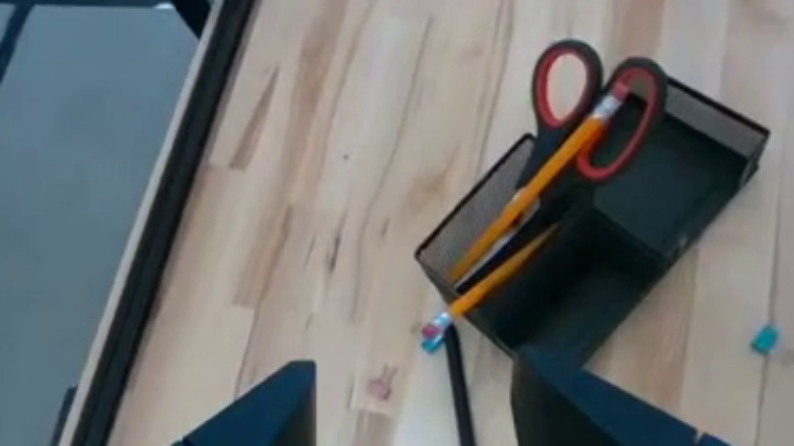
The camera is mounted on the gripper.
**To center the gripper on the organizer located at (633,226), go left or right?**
right

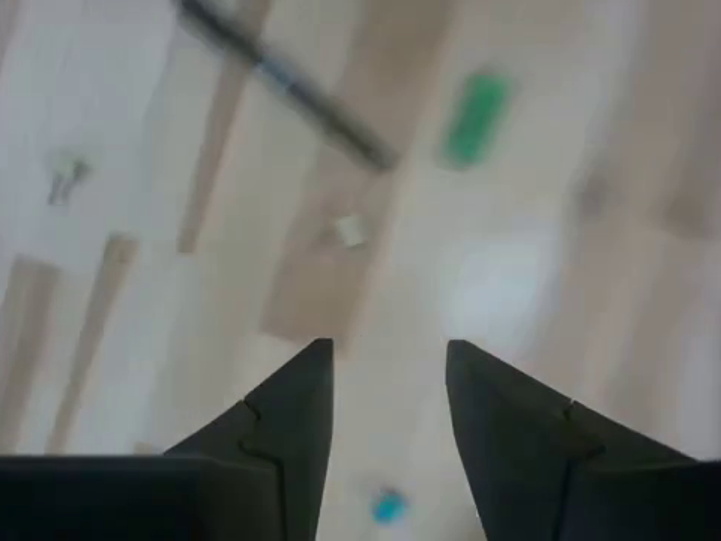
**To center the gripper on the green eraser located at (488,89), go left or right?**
right

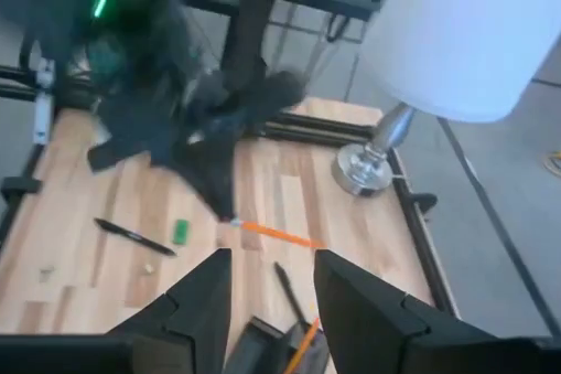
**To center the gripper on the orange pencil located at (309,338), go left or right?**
right

